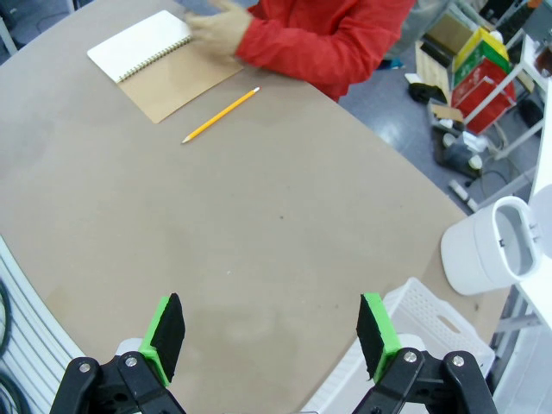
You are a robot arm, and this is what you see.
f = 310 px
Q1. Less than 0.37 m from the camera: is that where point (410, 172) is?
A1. no

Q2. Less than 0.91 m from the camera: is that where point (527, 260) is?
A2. yes

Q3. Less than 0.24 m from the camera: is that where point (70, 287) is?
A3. no

